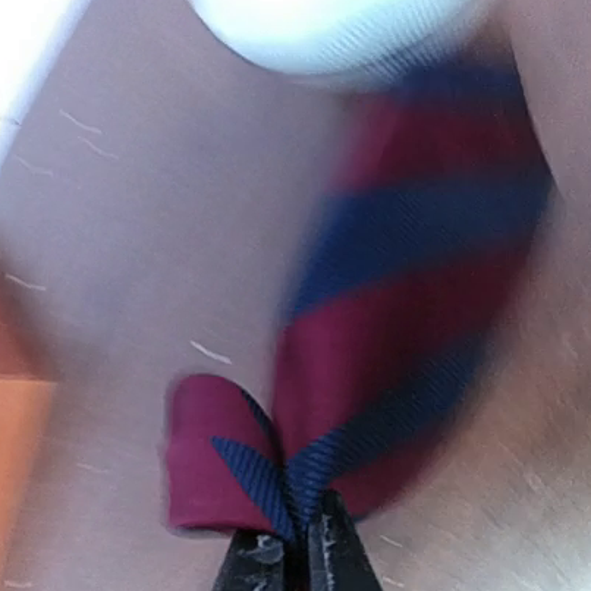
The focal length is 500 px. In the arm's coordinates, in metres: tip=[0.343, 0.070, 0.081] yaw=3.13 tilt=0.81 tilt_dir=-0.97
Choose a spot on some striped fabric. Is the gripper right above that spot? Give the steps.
Striped fabric: at (434, 207)
Where the gripper would land: (415, 445)
Offset right in the picture ≈ 0.015 m
Offset up in the picture ≈ 0.079 m
Picture right, in the arm's axes = (cos(yaw), sin(yaw)) = (cos(3.13), sin(3.13)) = (-1.000, 0.012)
Picture up, in the arm's axes = (-sin(yaw), cos(yaw)) = (-0.012, -1.000)
Move = offset right * picture right + offset up * picture up = 0.015 * (-1.000, 0.012) + 0.079 * (-0.012, -1.000) = (-0.016, -0.079) m
Target = tip + move = (0.343, 0.070) + (-0.016, -0.079) = (0.327, -0.009) m
Distance to move = sqrt((-0.016)^2 + (-0.079)^2) = 0.081 m
Lined up (within 0.02 m)? 0.081 >= 0.02, so no
